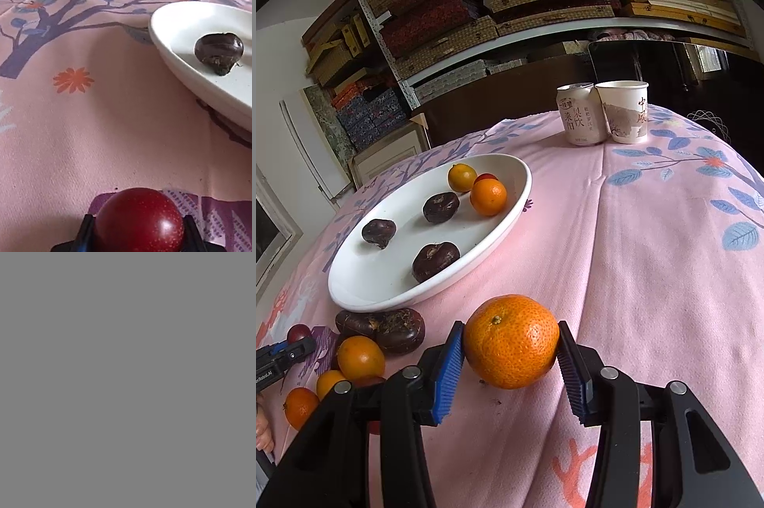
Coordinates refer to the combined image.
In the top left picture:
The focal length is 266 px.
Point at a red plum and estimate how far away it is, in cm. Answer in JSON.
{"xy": [138, 238], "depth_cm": 9.7}
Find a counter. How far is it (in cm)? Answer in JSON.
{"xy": [11, 142], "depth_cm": 15.6}
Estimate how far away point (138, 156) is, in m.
0.161
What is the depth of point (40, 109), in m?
0.176
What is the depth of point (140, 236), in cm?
9.8
